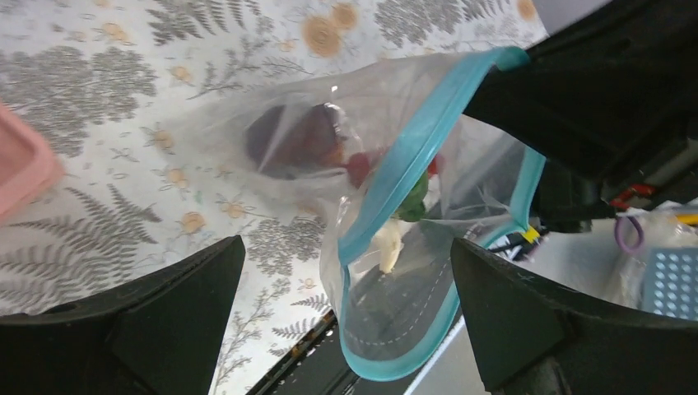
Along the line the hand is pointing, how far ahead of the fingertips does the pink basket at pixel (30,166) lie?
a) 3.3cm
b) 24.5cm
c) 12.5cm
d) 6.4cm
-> d
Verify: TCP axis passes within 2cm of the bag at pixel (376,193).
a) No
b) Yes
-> a
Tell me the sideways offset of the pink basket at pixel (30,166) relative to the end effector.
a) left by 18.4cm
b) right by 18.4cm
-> a
